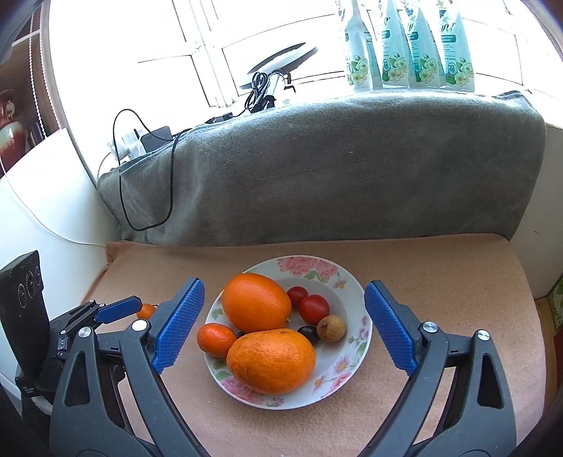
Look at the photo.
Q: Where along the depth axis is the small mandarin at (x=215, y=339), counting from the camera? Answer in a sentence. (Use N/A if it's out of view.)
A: In this image, the depth of the small mandarin at (x=215, y=339) is roughly 173 mm.
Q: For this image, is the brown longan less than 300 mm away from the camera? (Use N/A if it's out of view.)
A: yes
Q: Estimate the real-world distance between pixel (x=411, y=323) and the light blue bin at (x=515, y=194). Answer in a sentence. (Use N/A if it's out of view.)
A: N/A
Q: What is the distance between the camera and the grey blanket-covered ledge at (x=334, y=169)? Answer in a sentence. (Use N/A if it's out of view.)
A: The grey blanket-covered ledge at (x=334, y=169) has a depth from the camera of 213 mm.
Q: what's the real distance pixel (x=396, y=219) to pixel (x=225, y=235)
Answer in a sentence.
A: Pixel (x=225, y=235) lies at a distance from pixel (x=396, y=219) of about 236 mm.
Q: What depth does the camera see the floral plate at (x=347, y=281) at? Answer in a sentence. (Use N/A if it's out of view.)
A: The floral plate at (x=347, y=281) appears at a camera distance of 216 mm.
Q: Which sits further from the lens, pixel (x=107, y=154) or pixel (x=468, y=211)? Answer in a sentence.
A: From the camera's viewpoint, the farther of pixel (x=468, y=211) and pixel (x=107, y=154) is pixel (x=107, y=154).
